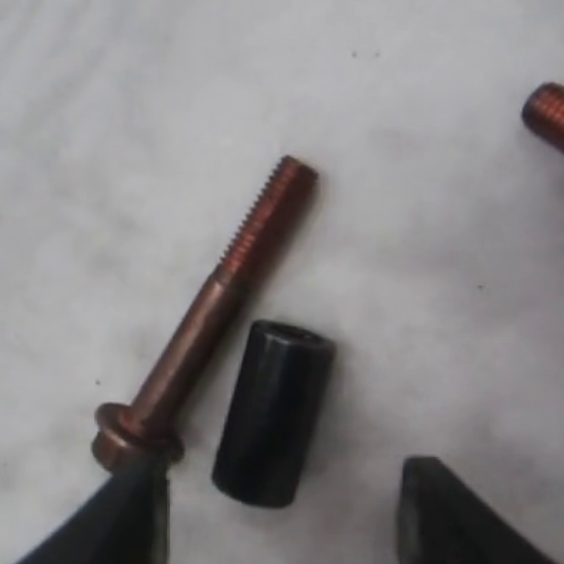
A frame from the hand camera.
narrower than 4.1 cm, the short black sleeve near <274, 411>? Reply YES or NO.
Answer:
YES
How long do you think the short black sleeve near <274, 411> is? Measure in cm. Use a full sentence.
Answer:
Judging from the image, the short black sleeve near <274, 411> is about 3.6 cm long.
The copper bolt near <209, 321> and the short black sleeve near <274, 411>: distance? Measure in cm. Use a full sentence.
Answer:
distance from the copper bolt near <209, 321> to the short black sleeve near <274, 411> is roughly 2.3 cm
